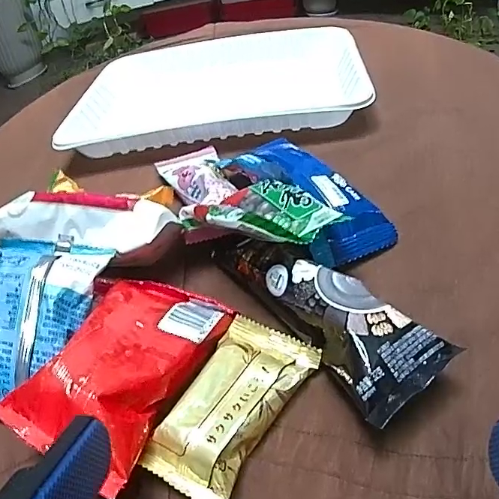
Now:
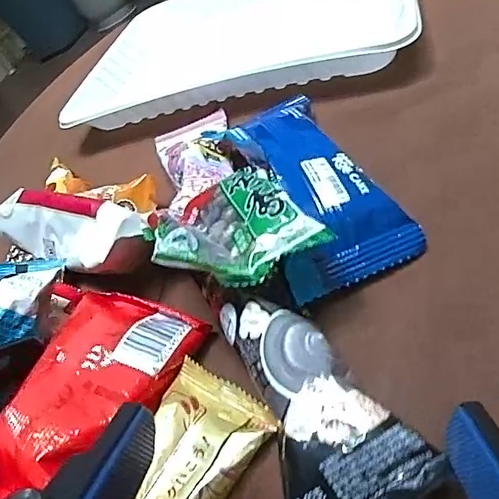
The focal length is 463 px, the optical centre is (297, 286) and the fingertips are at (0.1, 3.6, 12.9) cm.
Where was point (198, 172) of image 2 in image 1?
[218, 184]
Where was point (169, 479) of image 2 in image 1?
[235, 397]
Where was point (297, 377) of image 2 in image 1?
[348, 299]
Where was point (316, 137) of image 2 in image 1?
[315, 163]
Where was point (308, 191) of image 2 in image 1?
[321, 195]
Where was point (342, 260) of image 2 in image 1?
[345, 243]
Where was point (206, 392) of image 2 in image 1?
[258, 339]
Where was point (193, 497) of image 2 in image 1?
[256, 410]
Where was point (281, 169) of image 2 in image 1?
[298, 180]
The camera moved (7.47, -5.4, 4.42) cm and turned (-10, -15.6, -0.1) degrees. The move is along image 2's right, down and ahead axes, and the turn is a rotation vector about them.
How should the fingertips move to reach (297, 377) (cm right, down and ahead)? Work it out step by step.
Match in image 1: (348, 299)
Lens distortion: small
Corrected for the turn = (348, 299) rotated by (10, 15.6, 0.1) degrees = (485, 215)
Parallax in x = 485 - 297 = 188 px
Pixels from centre = 485 - 297 = 188 px
Depth = (focal length × move right - pixels from centre × move ahead) / parallax = (463 × 7.47 - 188 × 4.42) / 188 = (3458.61 - 830.96) / 188 = 2627.65 / 188 = 14.0 cm
Right of the camera = (x - centre x) × depth / focal length = (297 - 297) × 14.0 / 463 = 0.0 cm
Down from the camera = (y - centre y) × depth / focal length = (377 - 286) × 14.0 / 463 = 2.8 cm
Offset = (right, down, depth) - fingertips = (0.0, 2.8, 14.0) - (0.1, 3.6, 12.9) = (-0.1, -0.8, 1.1) cm
Between the fingers? maybe
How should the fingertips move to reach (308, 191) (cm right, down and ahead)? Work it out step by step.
Match in image 1: (321, 195)
Lens distortion: small
Corrected for the turn = (321, 195) rotated by (10, 15.6, 0.1) degrees = (458, 99)
Parallax in x = 458 - 308 = 150 px
Pixels from centre = 458 - 297 = 161 px
Depth = (focal length × move right - pixels from centre × move ahead) / parallax = (463 × 7.47 - 161 × 4.42) / 150 = (3458.61 - 711.62) / 150 = 2746.99 / 150 = 18.3 cm
Right of the camera = (x - centre x) × depth / focal length = (308 - 297) × 18.3 / 463 = 0.4 cm
Down from the camera = (y - centre y) × depth / focal length = (191 - 286) × 18.3 / 463 = -3.8 cm
Offset = (right, down, depth) - fingertips = (0.4, -3.8, 18.3) - (0.1, 3.6, 12.9) = (0.3, -7.4, 5.4) cm
Between the fingers? no
